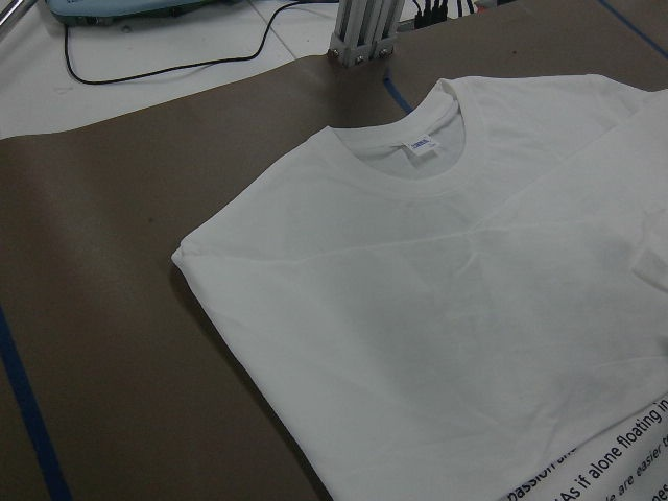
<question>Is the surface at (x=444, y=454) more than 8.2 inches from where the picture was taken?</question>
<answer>yes</answer>
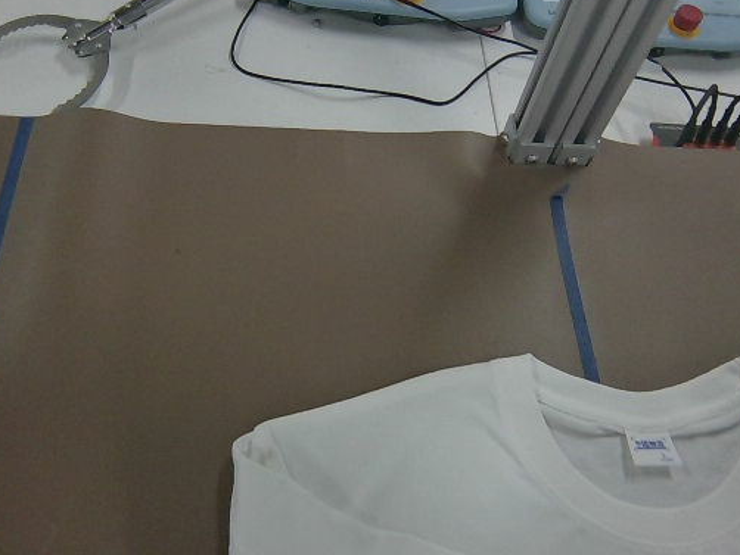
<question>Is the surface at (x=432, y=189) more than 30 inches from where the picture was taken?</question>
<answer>no</answer>
